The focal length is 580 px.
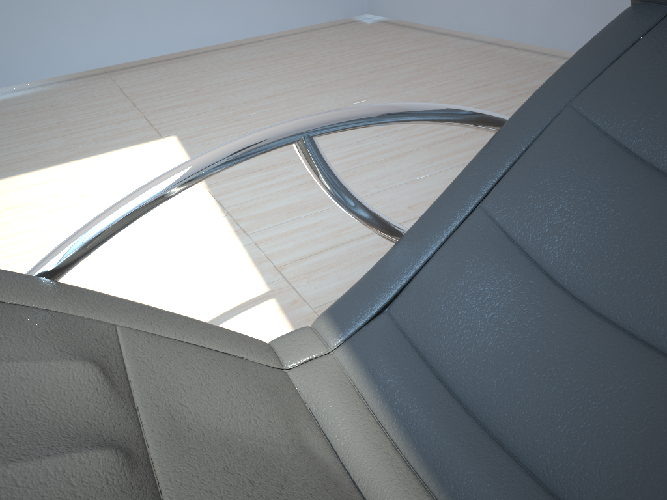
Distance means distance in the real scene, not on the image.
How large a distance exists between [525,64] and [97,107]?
8.45 ft

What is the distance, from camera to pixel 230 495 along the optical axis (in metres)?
0.54

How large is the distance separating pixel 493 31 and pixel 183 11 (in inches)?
92.1

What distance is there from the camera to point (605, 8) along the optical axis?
3.06m

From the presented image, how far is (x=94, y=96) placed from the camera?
3.78 m

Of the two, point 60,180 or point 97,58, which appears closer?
point 60,180

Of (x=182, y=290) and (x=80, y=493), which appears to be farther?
(x=182, y=290)

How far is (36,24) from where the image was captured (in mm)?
4052

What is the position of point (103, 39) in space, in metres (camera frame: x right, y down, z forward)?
(-1.70, -1.56, 4.29)

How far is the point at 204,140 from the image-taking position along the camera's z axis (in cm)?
280

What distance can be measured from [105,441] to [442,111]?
645 mm

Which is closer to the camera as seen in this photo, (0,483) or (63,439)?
(0,483)

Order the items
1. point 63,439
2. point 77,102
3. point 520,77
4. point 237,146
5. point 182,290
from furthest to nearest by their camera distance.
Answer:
point 77,102, point 520,77, point 182,290, point 237,146, point 63,439

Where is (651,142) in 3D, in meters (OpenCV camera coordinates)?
(0.42, -0.14, 0.76)

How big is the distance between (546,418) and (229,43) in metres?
4.62

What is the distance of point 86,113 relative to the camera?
344 cm

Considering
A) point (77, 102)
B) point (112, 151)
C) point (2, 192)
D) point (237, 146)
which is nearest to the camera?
point (237, 146)

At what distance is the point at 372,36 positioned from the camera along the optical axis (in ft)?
14.8

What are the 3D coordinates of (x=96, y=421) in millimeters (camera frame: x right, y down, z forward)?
(-214, 155, 522)

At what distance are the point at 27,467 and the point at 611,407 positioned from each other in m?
0.55

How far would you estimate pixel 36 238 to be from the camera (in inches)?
81.6

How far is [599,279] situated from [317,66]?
3.43m

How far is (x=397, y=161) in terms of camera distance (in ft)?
7.66
